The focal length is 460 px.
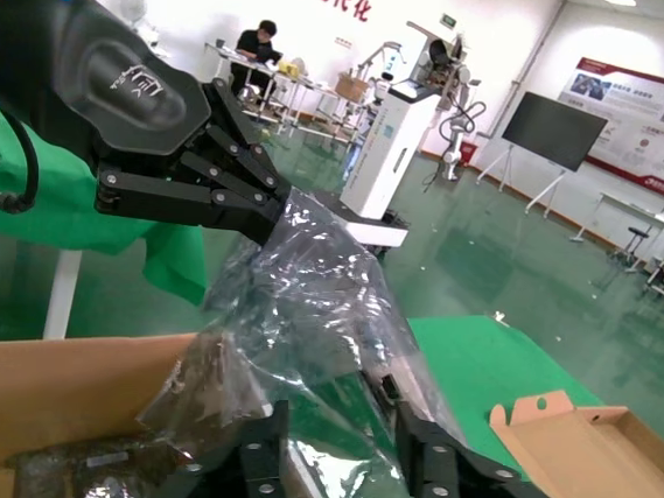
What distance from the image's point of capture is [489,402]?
0.949 metres

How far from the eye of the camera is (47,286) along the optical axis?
1.812m

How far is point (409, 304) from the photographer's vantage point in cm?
295.2

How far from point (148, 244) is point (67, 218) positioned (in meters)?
0.311

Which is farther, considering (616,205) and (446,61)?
(616,205)

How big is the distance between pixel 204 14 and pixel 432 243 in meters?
4.221

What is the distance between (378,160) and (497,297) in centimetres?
155.7

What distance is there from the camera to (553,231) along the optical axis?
7.097 m

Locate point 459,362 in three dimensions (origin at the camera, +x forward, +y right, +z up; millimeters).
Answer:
(1043, 287, -256)

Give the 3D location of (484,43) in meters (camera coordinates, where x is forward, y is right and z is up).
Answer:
(7.960, 2.660, 3.582)

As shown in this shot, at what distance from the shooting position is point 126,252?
7.221 ft

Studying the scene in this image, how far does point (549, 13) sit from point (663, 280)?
5.077 meters

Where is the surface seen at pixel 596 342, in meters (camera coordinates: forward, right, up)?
(3.717, 2.128, -0.751)

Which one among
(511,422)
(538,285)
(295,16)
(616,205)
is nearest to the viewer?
(511,422)

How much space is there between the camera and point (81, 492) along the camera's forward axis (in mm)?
438

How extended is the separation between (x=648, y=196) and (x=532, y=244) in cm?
251.2

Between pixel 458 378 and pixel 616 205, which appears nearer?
pixel 458 378

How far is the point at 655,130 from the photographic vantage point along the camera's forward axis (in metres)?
6.804

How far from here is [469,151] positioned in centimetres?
838.3

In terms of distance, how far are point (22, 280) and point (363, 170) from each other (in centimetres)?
212.3

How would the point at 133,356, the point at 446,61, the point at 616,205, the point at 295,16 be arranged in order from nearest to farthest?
the point at 133,356 < the point at 446,61 < the point at 295,16 < the point at 616,205

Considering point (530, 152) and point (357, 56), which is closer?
point (357, 56)

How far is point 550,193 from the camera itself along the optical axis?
7.799 metres
